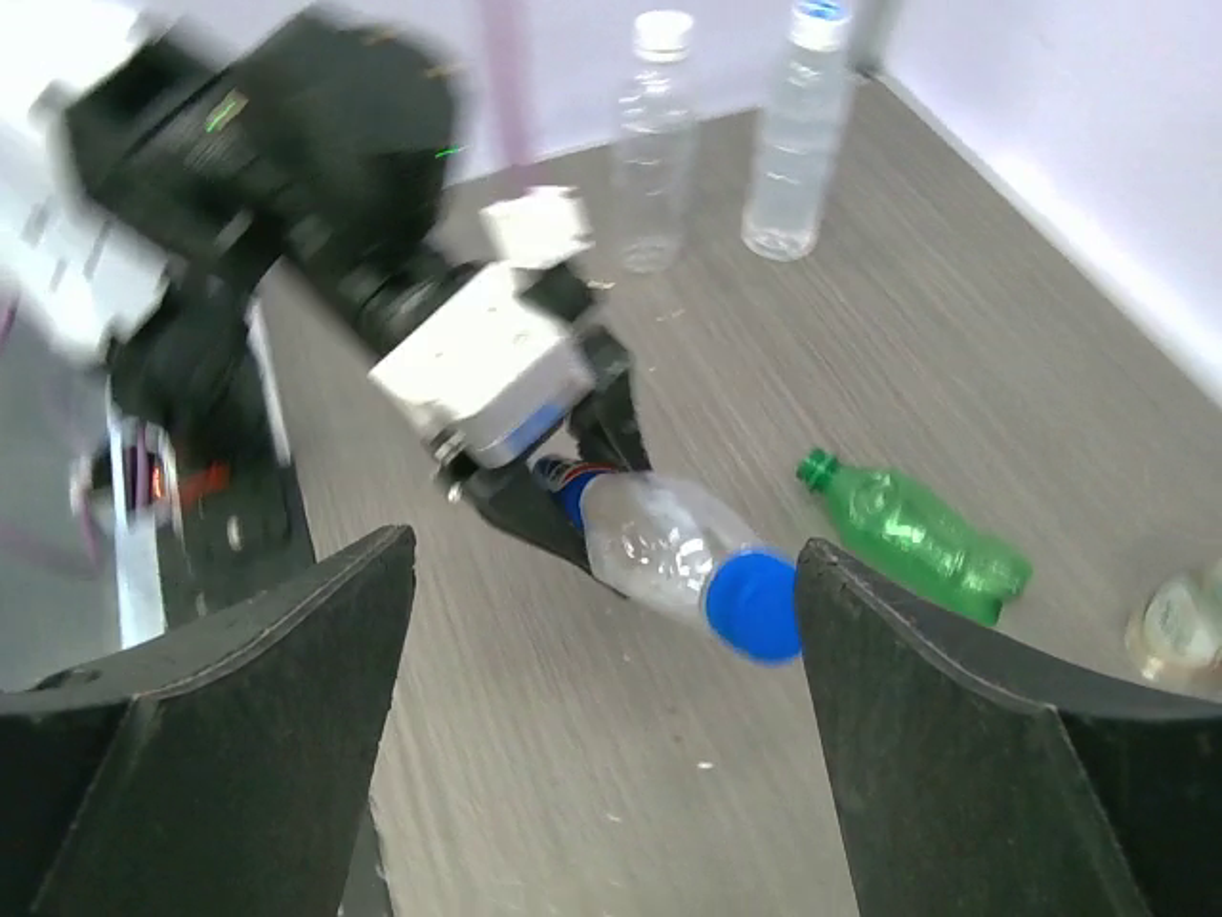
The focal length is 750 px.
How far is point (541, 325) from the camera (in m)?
0.211
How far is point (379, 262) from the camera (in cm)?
27.4
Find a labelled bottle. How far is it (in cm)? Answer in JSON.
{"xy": [804, 113], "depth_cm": 56.2}
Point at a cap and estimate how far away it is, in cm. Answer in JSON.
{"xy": [749, 597], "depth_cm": 21.0}
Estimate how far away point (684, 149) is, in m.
0.572
